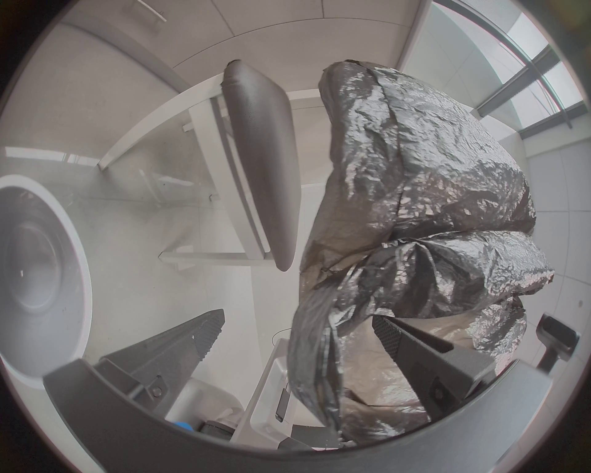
Can you tell if the point at 324,124 is closer to the camera than the point at 178,112? -> nope
Which lies at the greater depth: the point at 310,163 or the point at 152,260? -> point at 310,163
Of the two, the point at 209,244 and the point at 184,215, which one is farther back? -> point at 209,244
